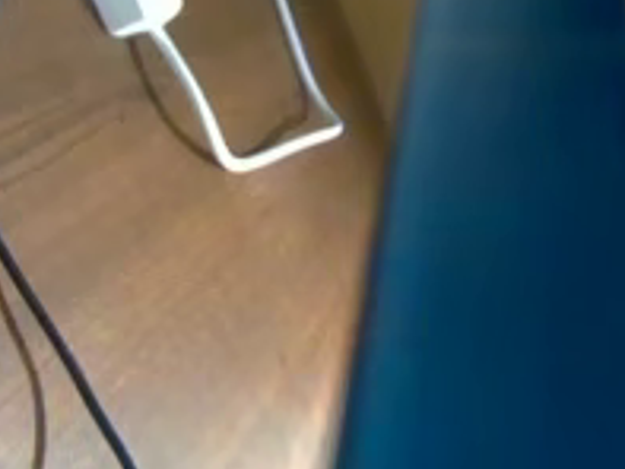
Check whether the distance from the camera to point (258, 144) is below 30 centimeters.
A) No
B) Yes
A
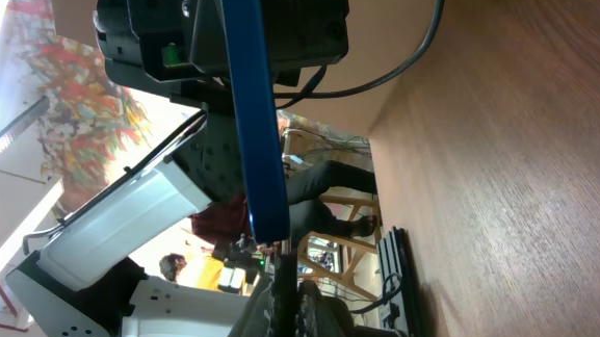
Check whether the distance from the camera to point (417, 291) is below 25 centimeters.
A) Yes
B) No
B
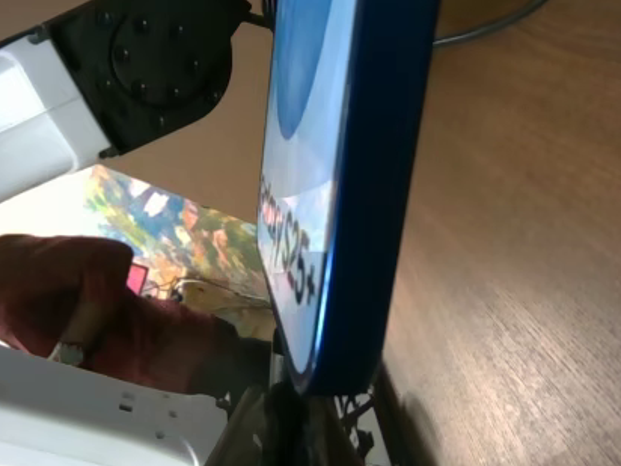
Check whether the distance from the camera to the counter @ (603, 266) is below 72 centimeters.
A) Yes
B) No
A
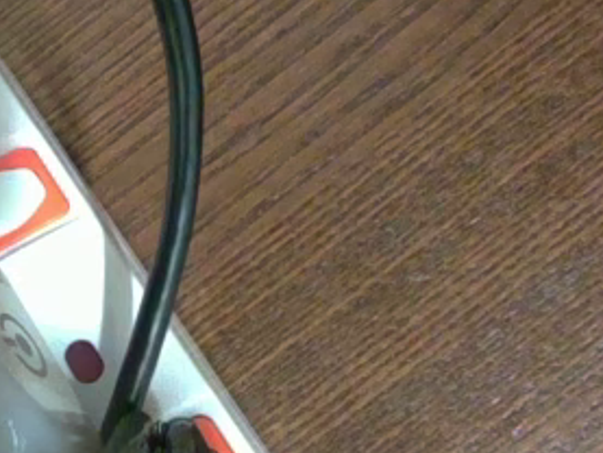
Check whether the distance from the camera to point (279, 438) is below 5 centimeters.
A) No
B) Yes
A
